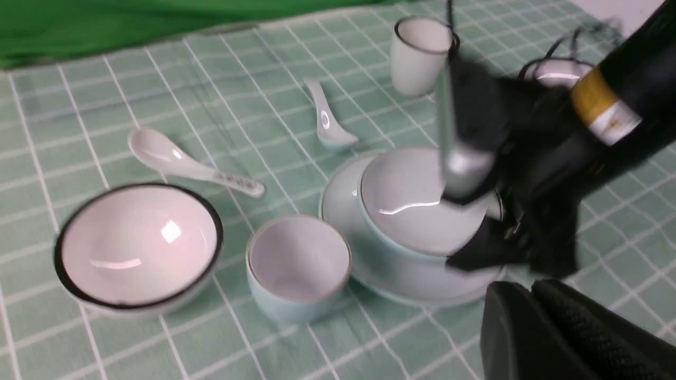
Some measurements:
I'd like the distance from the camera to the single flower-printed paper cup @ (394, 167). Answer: Not in view.
